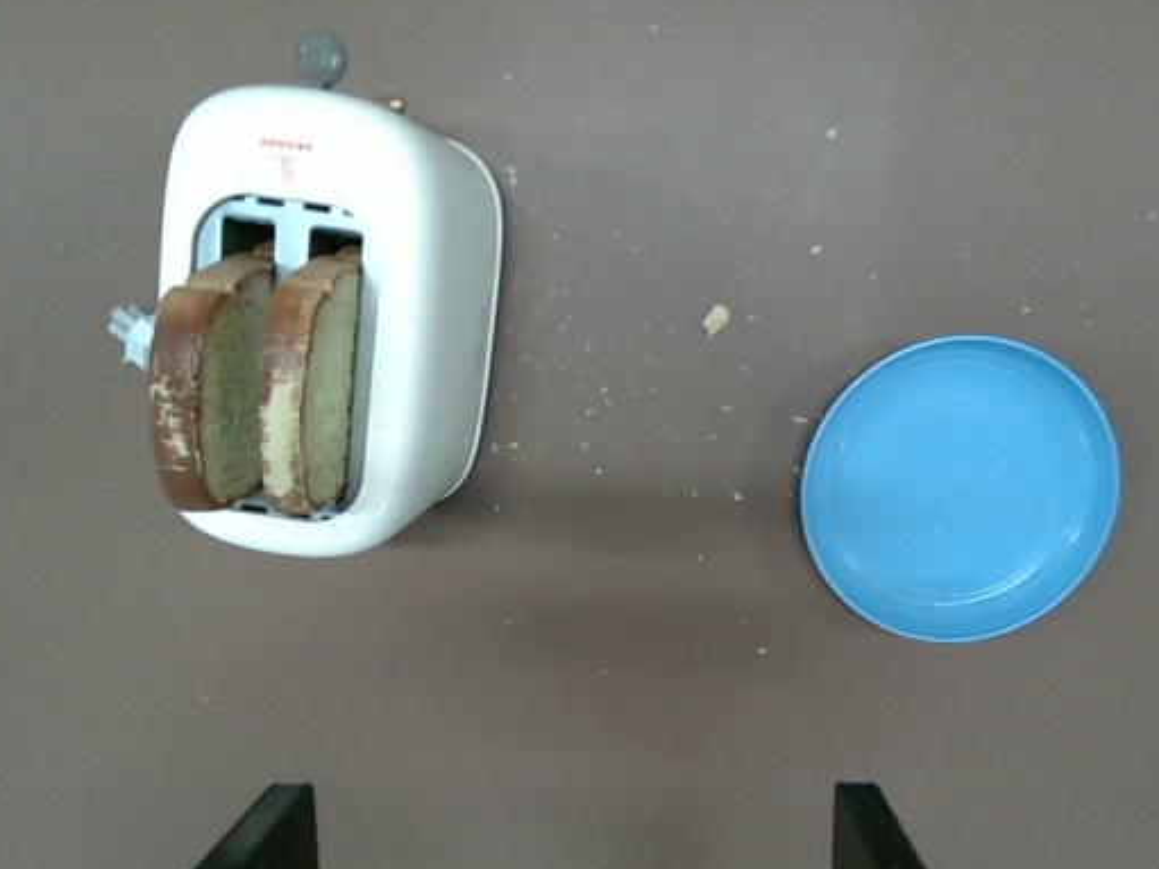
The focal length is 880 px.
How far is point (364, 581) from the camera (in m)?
0.61
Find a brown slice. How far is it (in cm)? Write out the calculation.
Position in the image: (209, 318)
Opposite edges: (199, 508), (215, 263)
Apparent span = √((215 − 199)² + (508 − 263)²) = 246 px
True span ≈ 10.5 cm
Depth = focal length × true span / apparent span = 880 × 10.5 / 246 = 37.6 cm
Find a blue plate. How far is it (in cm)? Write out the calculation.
Position in the image: (960, 473)
Opposite edges: (804, 488), (1117, 488)
Apparent span = 1117 − 804 = 313 px
True span ≈ 19.6 cm
Depth = focal length × true span / apparent span = 880 × 19.6 / 313 = 55.1 cm
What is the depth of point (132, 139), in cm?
55.1
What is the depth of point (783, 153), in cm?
53.6
